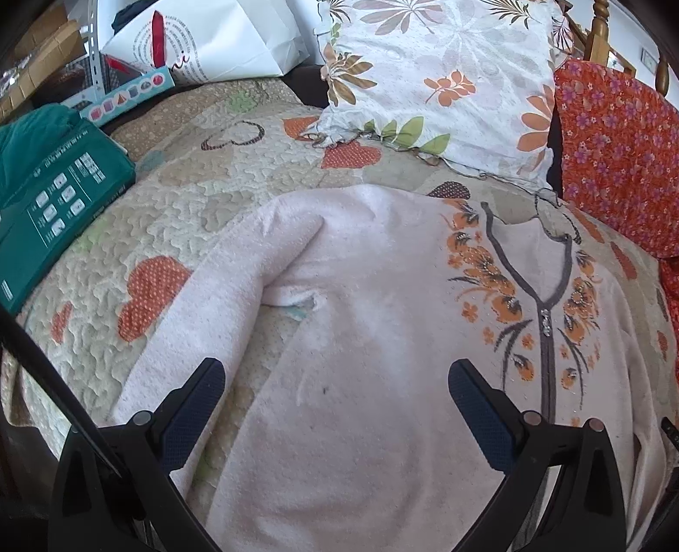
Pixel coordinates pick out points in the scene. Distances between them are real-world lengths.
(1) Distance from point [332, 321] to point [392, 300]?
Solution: 5.4 cm
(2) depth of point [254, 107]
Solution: 47.9 cm
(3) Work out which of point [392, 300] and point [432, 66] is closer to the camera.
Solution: Point [392, 300]
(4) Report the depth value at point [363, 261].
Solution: 24.5 cm
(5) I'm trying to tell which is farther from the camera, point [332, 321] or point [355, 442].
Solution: Point [332, 321]
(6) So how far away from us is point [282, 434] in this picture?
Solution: 14.4 cm
